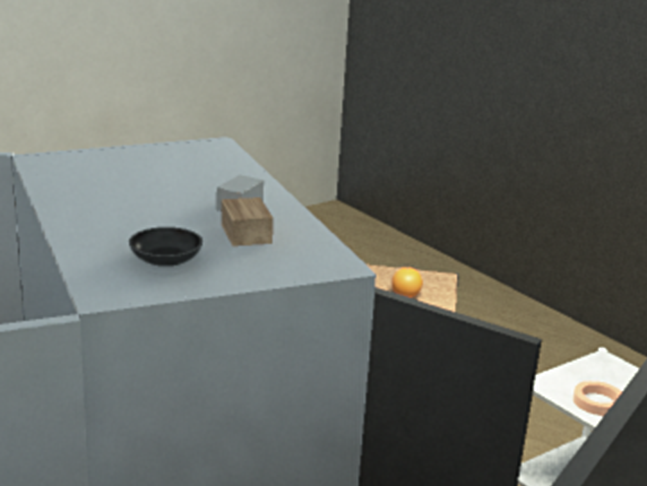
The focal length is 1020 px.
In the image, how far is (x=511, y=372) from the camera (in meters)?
1.618

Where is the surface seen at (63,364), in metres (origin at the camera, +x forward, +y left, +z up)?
(0.972, 0.251, -0.118)

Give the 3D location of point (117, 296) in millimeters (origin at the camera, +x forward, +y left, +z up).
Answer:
(1010, 206, -54)

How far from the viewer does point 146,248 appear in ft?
3.632

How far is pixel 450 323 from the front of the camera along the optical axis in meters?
1.650

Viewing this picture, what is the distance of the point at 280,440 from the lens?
44.33 inches

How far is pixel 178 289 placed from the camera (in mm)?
1033

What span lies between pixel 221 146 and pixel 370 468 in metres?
0.698

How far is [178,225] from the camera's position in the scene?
1.188m

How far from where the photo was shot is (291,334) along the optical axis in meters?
1.076

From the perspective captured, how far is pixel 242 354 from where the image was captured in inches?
41.81
